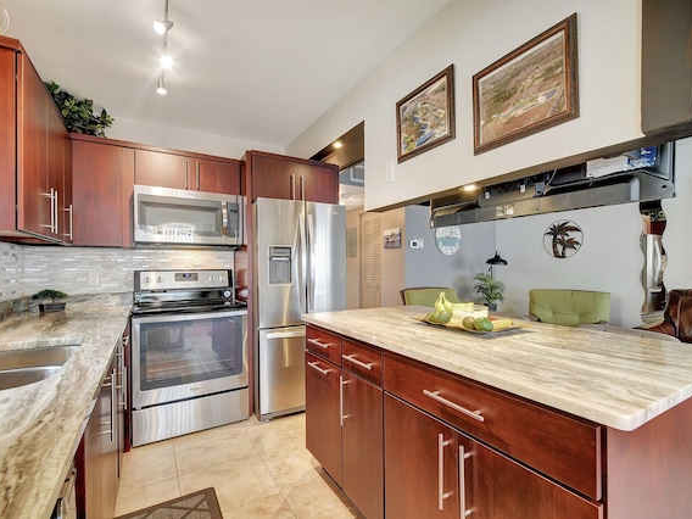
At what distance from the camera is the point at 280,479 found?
6.79ft

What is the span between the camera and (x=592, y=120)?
1.29m

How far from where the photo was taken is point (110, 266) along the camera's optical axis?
3040 mm

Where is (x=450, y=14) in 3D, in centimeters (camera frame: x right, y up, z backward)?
(58, 135, -192)

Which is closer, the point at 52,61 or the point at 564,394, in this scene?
the point at 564,394

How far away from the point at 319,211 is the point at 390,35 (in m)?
1.39

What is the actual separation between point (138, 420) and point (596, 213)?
209 inches

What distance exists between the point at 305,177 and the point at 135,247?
157 cm

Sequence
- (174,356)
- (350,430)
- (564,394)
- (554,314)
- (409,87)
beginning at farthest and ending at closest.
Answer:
(554,314) > (174,356) > (409,87) > (350,430) > (564,394)

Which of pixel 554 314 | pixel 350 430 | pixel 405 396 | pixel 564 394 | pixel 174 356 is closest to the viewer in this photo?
pixel 564 394

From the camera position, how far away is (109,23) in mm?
2077

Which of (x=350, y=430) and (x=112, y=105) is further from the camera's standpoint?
(x=112, y=105)

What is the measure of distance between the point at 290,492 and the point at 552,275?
14.9 feet

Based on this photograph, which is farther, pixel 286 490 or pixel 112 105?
pixel 112 105

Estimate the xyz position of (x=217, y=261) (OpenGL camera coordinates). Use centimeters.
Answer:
(-120, -2, -334)

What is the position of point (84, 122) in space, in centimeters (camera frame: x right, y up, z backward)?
(-199, 105, -276)

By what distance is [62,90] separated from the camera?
277cm

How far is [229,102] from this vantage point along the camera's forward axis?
9.89 ft

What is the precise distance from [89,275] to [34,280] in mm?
338

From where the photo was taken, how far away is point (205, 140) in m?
3.66

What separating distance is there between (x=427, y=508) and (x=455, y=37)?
7.25 feet

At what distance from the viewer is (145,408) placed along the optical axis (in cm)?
250

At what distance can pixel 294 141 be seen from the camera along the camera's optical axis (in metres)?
3.86
